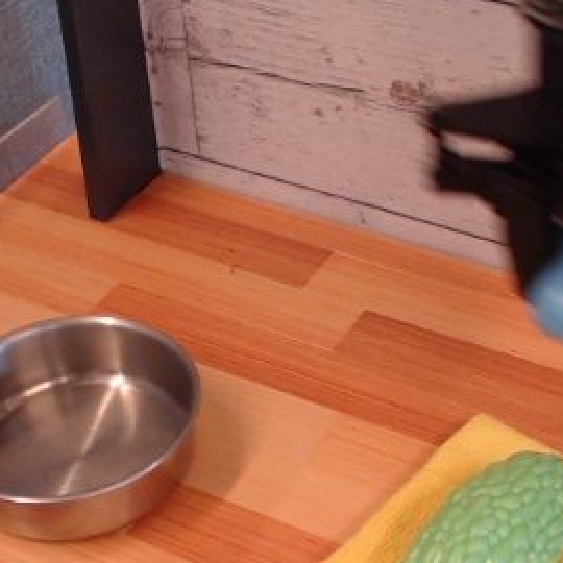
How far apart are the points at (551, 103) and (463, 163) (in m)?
0.045
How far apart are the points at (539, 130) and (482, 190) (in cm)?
3.6
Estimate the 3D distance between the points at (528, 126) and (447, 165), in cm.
3.3
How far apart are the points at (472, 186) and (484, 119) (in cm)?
2.6
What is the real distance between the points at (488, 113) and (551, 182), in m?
0.030
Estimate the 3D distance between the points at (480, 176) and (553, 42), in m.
0.061
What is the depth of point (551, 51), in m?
0.372
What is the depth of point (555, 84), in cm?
38.0
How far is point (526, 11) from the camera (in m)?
0.364
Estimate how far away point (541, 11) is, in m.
0.361
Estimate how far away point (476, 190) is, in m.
0.426
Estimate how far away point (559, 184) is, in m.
0.414
